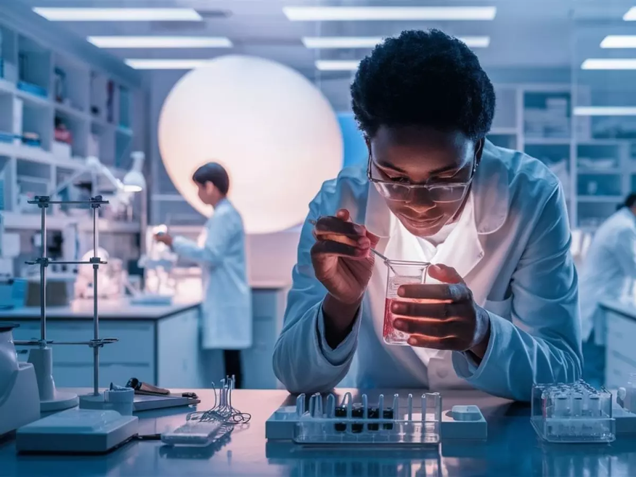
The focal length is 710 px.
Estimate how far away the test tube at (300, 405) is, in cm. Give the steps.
Opposite edges: (301, 393), (300, 416)
True size ≈ 3.6 cm
Apparent size = √((301 − 300)² + (416 − 393)²) = 23 px
Depth = focal length × true size ÷ apparent size = 710 × 3.6 ÷ 23 = 111.1 cm
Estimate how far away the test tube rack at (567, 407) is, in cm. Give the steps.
Opposite edges: (530, 419), (614, 419)
True size ≈ 13.2 cm
Apparent size = 614 − 530 = 84 px
Depth = focal length × true size ÷ apparent size = 710 × 13.2 ÷ 84 = 111.6 cm
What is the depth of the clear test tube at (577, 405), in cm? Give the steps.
Opposite edges: (577, 393), (577, 417)
True size ≈ 3.8 cm
Apparent size = 417 − 393 = 24 px
Depth = focal length × true size ÷ apparent size = 710 × 3.8 ÷ 24 = 112.4 cm
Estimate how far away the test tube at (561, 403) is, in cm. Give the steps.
Opposite edges: (561, 393), (561, 417)
True size ≈ 3.8 cm
Apparent size = 417 − 393 = 24 px
Depth = focal length × true size ÷ apparent size = 710 × 3.8 ÷ 24 = 112.4 cm
